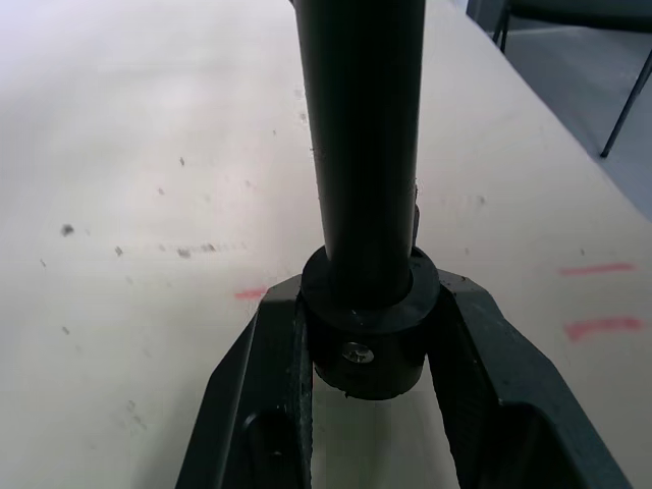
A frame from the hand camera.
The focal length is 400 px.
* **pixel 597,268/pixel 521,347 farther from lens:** pixel 597,268
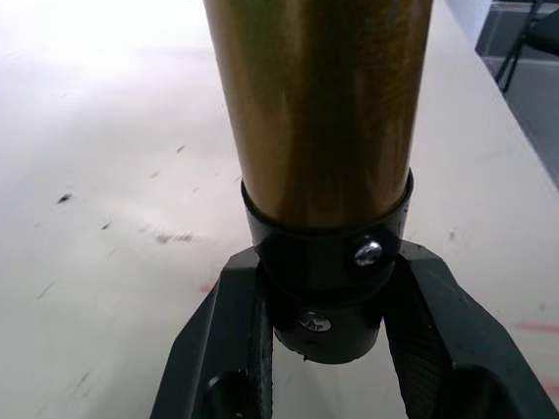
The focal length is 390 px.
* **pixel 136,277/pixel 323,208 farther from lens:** pixel 136,277
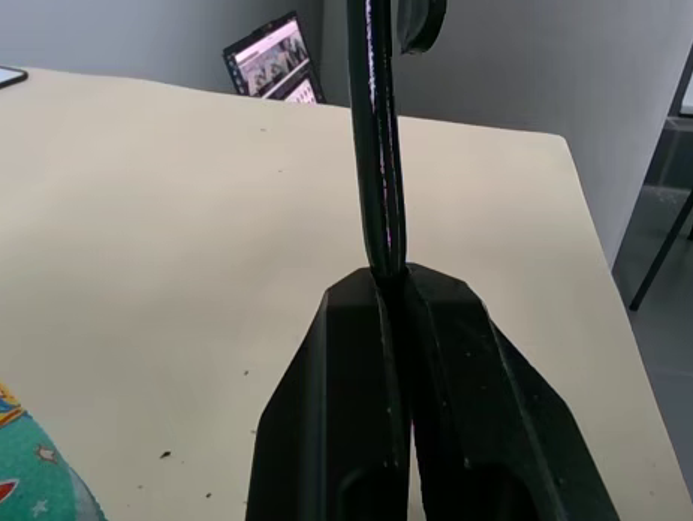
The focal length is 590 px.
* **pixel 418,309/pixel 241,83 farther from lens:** pixel 241,83
